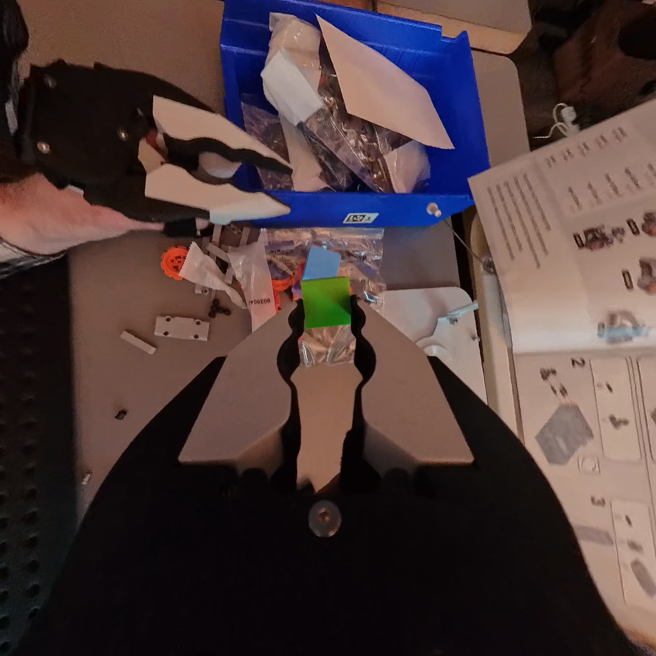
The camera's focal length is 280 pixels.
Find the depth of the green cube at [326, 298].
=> ~14.3 cm
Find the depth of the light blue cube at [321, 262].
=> ~21.3 cm
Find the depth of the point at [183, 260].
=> ~32.5 cm
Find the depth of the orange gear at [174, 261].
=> ~32.7 cm
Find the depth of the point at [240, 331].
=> ~34.1 cm
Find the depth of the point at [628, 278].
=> ~16.8 cm
